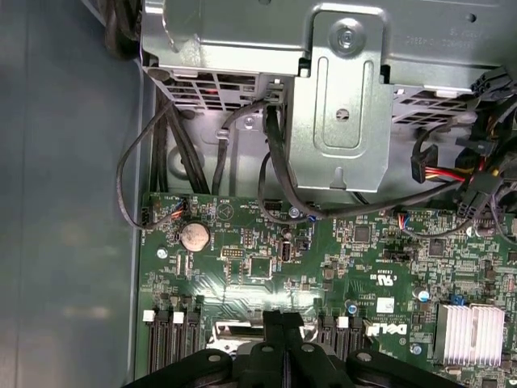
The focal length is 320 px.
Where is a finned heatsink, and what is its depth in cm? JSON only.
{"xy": [468, 331], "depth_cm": 23.4}
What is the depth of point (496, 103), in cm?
17.0
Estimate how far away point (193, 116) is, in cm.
24.5
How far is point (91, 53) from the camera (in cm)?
15.4
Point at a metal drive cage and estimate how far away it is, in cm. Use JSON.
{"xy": [347, 106], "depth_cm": 15.1}
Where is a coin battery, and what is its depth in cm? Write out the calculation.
Pixel: (195, 236)
Opposite edges: (180, 237), (209, 237)
Size in pixels = 209 − 180 = 29 px
Real size ≈ 2.1 cm
Distance = focal length × real size ÷ size in pixels = 320 × 2.1 ÷ 29 = 23.2 cm
